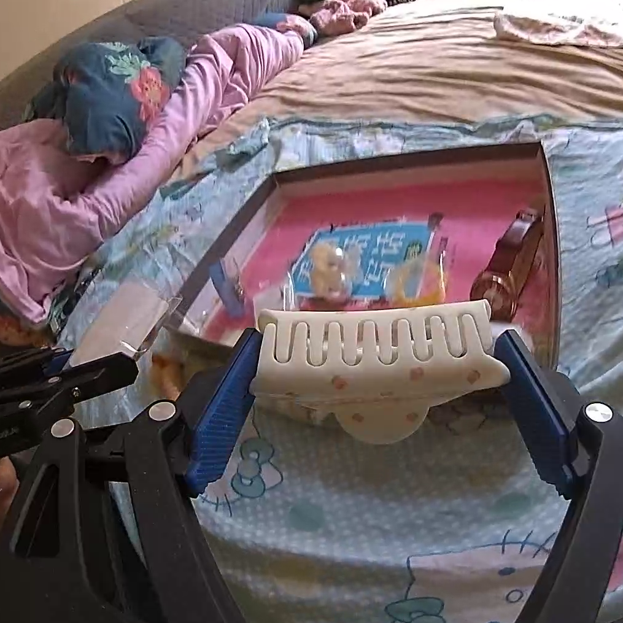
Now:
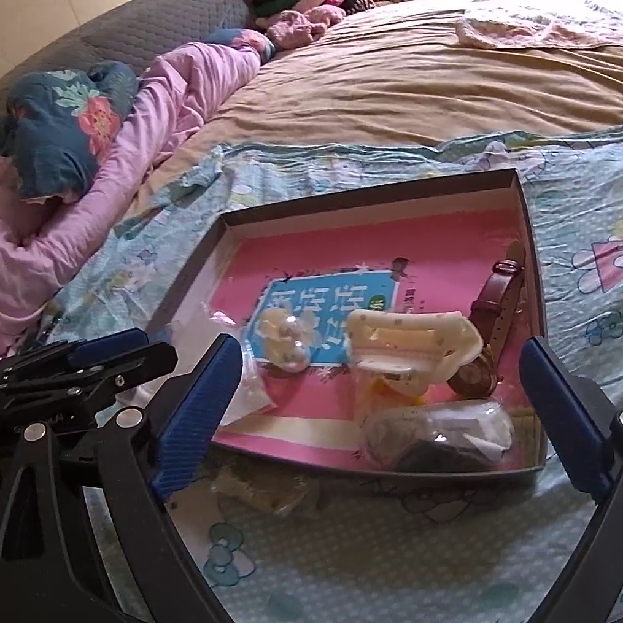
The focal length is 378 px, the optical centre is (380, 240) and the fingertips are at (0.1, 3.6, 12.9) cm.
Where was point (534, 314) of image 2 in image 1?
[551, 263]
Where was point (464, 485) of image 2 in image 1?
[483, 401]
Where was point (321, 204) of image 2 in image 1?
[365, 166]
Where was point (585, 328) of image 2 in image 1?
[596, 274]
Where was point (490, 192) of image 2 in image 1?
[518, 161]
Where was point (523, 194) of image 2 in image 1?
[547, 166]
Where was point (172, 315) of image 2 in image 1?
[220, 260]
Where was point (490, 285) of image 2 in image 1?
[513, 229]
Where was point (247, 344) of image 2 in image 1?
[290, 286]
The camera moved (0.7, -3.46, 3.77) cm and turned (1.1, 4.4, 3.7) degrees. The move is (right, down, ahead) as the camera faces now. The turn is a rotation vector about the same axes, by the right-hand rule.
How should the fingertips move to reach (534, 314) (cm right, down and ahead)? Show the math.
Match in image 1: (551, 263)
Lens distortion: too large to triangulate
Depth: about 20.4 cm
Right of the camera: about 9.0 cm
Down from the camera: about 4.3 cm
Offset = (right, down, depth) - fingertips = (9.0, 4.3, 20.4) - (0.1, 3.6, 12.9) = (8.9, 0.7, 7.5) cm
Between the fingers? no
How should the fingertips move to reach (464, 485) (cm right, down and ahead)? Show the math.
Match in image 1: (483, 401)
Lens distortion: too large to triangulate
Depth: about 15.0 cm
Right of the camera: about 4.0 cm
Down from the camera: about 11.8 cm
Offset = (right, down, depth) - fingertips = (4.0, 11.8, 15.0) - (0.1, 3.6, 12.9) = (3.9, 8.2, 2.1) cm
Between the fingers? no
